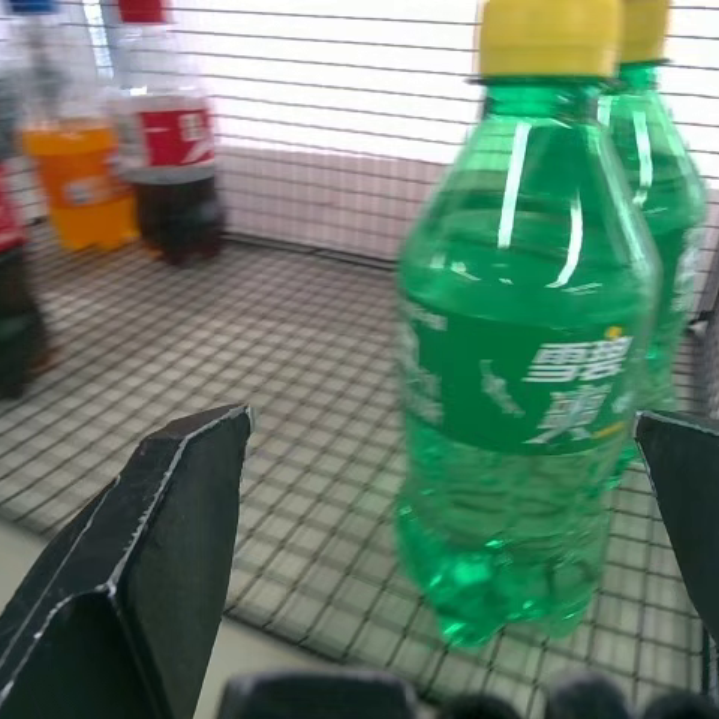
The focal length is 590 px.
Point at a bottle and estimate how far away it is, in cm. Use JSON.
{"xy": [528, 345], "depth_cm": 12.2}
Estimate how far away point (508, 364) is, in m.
0.12
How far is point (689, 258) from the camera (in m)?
0.19
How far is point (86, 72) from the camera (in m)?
0.36
